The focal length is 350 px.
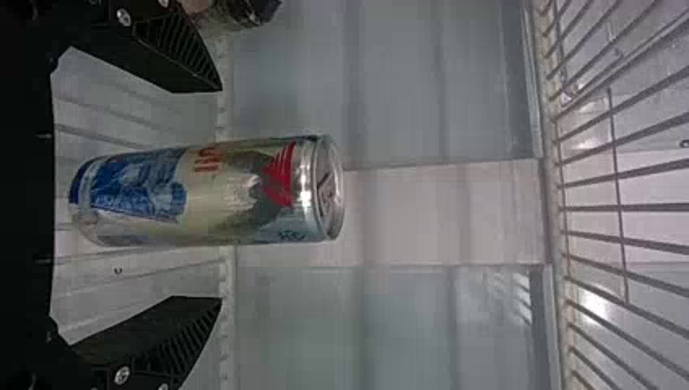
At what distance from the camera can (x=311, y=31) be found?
344 millimetres

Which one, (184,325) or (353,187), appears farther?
(353,187)

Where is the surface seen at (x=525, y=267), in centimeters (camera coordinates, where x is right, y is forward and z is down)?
(14.8, 29.5, 6.2)

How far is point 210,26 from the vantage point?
206 mm

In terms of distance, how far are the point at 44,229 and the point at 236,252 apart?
26.0 centimetres

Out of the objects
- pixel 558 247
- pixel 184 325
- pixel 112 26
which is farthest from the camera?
pixel 558 247

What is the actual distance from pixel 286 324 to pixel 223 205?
0.704ft

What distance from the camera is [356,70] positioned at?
334 mm

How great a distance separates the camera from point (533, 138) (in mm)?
298

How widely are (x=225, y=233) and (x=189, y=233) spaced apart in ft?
0.060

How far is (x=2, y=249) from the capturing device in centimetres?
7.3

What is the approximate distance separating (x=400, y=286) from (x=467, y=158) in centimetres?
12.8

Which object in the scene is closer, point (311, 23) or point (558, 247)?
point (558, 247)

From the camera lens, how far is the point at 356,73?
0.334 m

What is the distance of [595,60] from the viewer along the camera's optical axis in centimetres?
20.9

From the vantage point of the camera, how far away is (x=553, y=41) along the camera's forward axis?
26.4cm

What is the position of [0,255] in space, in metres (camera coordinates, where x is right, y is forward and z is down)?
(-0.073, 0.073, 0.013)

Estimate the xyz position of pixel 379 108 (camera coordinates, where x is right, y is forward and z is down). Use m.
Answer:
(0.027, 0.328, -0.079)

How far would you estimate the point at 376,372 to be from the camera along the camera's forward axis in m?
0.317

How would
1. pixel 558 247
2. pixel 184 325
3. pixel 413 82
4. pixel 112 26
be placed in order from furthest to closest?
pixel 413 82, pixel 558 247, pixel 184 325, pixel 112 26

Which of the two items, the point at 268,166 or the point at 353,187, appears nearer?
the point at 268,166

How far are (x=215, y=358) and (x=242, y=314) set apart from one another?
0.148ft

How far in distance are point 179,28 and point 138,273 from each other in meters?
0.171
